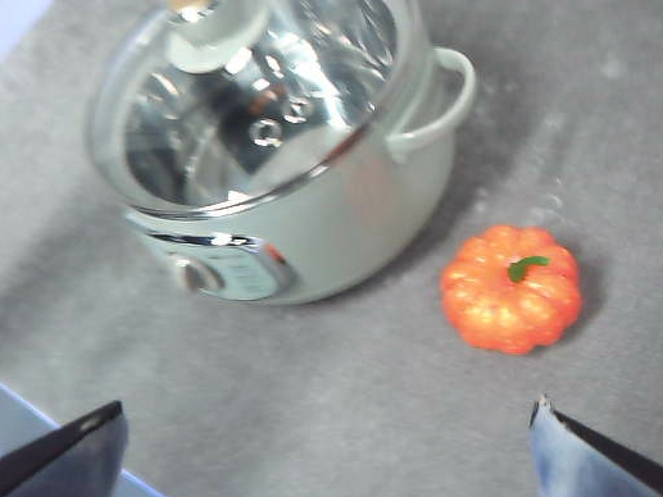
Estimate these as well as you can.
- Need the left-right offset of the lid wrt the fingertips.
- 66mm to the left
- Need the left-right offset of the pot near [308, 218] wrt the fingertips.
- 12mm to the left
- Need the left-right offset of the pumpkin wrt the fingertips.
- 106mm to the right
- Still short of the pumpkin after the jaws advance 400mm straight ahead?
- no
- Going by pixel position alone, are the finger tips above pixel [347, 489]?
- yes
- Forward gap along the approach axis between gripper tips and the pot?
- 219mm
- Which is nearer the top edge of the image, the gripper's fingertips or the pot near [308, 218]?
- the pot near [308, 218]
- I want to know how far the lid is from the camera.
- 484mm
